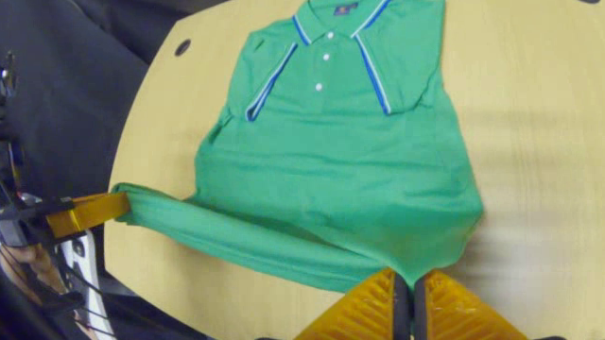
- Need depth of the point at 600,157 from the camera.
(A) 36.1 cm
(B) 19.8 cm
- (B)
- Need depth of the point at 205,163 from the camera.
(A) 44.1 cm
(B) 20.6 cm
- (A)
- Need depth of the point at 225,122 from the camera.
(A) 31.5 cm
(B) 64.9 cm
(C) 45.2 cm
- (C)
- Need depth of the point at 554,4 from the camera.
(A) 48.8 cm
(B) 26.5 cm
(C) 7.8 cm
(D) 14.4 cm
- (B)
